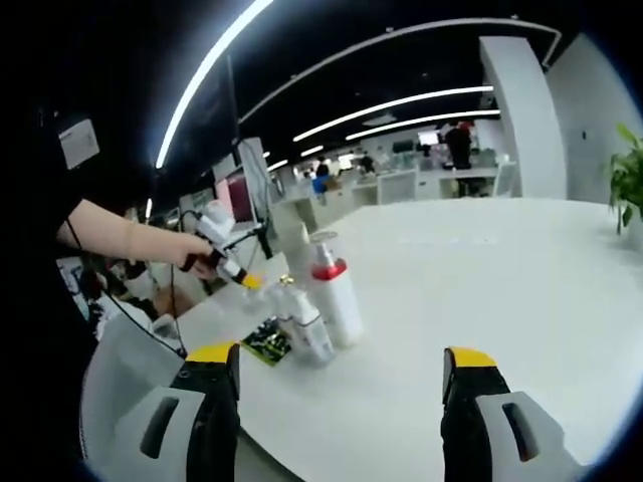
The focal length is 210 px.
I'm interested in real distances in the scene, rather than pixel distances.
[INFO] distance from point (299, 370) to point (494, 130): 5.98 m.
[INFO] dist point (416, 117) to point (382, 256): 5.35 m.
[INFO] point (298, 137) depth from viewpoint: 4.73 m.
